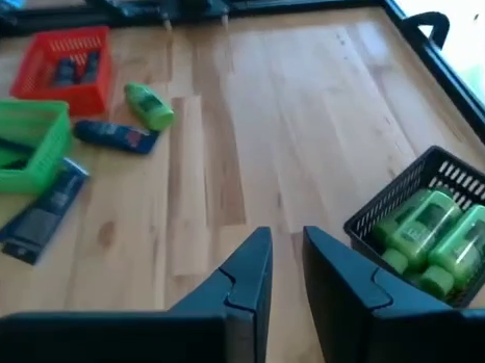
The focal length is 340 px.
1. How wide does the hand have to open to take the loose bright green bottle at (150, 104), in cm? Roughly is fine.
4
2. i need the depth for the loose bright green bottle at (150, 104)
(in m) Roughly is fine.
0.45
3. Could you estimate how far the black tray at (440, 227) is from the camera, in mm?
308
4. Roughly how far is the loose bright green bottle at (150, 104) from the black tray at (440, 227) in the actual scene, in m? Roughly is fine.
0.38
